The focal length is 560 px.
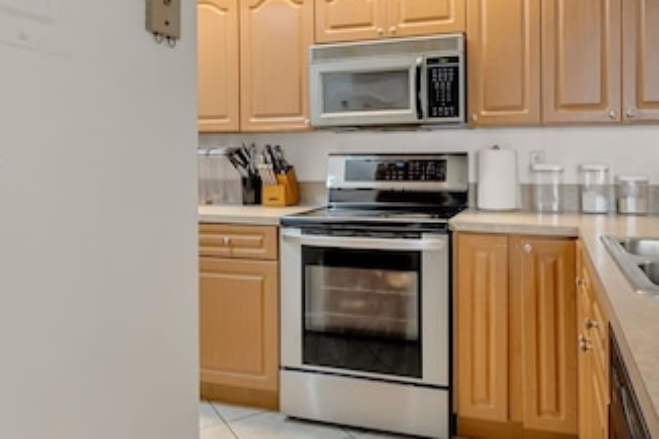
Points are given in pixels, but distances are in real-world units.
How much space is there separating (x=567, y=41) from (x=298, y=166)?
156 cm

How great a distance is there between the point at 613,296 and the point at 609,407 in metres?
0.23

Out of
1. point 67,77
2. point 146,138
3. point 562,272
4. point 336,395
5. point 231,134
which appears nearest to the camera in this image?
point 67,77

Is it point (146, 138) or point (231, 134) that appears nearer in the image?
point (146, 138)

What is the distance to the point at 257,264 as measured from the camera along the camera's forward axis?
262 cm

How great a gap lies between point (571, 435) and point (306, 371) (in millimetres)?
1109

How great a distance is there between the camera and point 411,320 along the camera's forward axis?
2.35 metres

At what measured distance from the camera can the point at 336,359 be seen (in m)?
2.47

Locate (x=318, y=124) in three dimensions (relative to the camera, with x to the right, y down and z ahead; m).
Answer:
(-0.04, -0.48, 2.75)

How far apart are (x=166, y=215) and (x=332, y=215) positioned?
150cm

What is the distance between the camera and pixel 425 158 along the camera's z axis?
2.76 metres

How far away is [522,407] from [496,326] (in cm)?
32

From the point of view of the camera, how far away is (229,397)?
111 inches

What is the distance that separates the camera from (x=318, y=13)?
2697 mm

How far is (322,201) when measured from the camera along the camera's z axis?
3.12m

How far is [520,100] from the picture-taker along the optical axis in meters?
2.41

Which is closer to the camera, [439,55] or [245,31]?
[439,55]

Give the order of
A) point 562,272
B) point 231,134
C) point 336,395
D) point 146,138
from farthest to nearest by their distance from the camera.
point 231,134 > point 336,395 > point 562,272 > point 146,138

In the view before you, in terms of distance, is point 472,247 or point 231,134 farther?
point 231,134

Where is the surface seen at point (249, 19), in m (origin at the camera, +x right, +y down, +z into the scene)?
(-0.41, -1.05, 2.86)

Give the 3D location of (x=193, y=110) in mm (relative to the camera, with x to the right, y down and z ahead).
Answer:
(-289, -242, 1223)

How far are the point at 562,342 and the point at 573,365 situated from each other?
0.09 m

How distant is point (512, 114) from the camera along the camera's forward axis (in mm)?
2435
